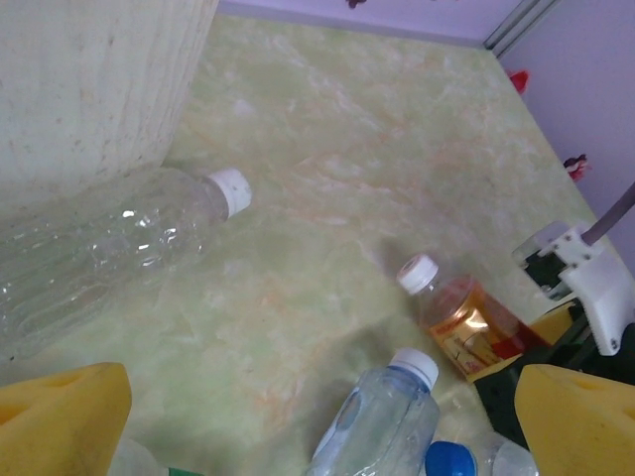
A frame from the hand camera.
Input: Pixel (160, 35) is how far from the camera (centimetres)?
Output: 15.1
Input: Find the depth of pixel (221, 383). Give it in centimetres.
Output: 24.0
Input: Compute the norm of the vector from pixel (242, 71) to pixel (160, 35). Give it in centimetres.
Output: 22.3
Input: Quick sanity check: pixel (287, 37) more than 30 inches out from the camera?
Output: No.
